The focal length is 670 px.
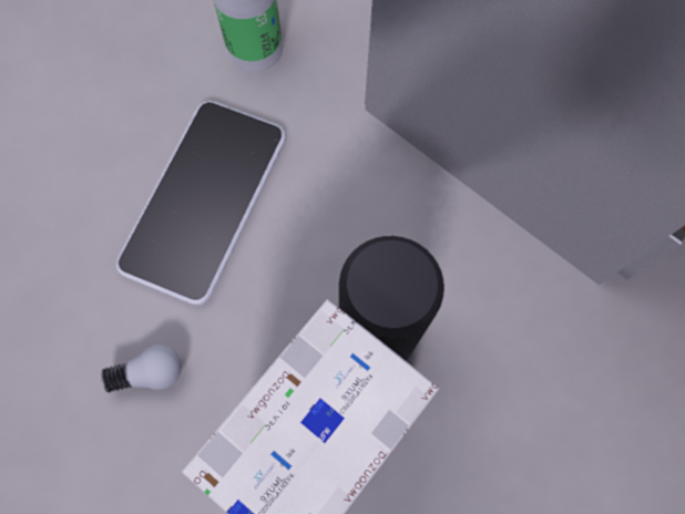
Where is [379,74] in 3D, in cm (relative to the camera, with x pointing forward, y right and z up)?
(45.4, 2.5, 12.4)

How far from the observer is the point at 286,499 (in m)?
0.276

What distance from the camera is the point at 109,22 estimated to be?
1.750 ft

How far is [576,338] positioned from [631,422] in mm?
64

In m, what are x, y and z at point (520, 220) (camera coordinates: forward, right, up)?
(0.477, 0.127, 0.026)

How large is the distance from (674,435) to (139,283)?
1.234 ft

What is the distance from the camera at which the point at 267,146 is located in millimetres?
492

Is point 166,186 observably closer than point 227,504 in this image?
No

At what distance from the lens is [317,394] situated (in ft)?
0.949

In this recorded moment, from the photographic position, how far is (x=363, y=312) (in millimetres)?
326

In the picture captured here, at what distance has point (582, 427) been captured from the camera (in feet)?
1.445

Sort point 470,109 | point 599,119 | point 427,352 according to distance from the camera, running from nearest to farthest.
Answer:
point 599,119 → point 470,109 → point 427,352

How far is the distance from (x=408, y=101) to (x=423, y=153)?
5.5 cm

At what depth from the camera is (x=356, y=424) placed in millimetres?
286

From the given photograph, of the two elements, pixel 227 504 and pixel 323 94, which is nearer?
pixel 227 504

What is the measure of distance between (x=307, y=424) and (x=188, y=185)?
25.1cm

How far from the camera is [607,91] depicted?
0.317m
